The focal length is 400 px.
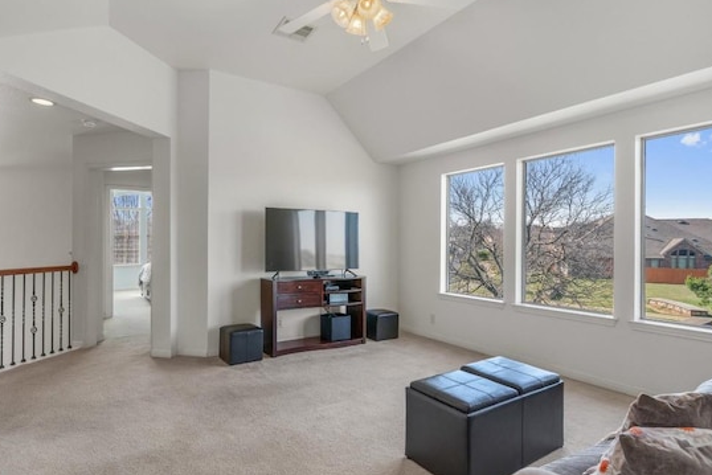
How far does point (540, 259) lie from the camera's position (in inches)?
176

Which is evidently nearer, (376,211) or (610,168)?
(610,168)

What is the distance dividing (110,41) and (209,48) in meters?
0.85

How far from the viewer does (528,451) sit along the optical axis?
237 cm

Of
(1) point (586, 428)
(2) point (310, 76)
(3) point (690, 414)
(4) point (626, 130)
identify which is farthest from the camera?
(2) point (310, 76)

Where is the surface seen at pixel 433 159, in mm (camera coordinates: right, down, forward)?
(1048, -1062, 5540)

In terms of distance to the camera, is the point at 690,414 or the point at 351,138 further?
the point at 351,138

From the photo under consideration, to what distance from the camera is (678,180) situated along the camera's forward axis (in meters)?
3.45

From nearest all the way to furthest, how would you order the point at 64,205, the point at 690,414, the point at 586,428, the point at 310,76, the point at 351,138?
the point at 690,414 → the point at 586,428 → the point at 310,76 → the point at 351,138 → the point at 64,205

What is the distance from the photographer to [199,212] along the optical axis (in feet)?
14.5

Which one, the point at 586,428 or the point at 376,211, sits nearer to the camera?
the point at 586,428

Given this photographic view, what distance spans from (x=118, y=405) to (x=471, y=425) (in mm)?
2700

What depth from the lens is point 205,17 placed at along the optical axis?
329cm

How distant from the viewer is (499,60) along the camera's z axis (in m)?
3.52

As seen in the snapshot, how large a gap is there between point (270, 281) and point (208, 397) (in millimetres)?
1500

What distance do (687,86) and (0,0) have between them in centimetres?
455

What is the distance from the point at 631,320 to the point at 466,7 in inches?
118

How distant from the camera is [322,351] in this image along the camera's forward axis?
4.76m

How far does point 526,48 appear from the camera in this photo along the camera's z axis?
3308 millimetres

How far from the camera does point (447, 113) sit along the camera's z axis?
4.37 m

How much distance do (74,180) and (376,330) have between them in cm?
430

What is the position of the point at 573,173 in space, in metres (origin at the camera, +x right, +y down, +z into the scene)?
(2.22, -0.65, 4.21)

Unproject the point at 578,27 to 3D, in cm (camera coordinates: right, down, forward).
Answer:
(160, -151, 297)
